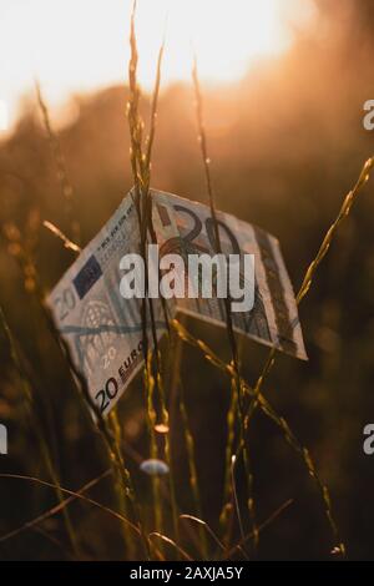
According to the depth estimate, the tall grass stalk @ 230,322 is 49.2 cm from the camera.
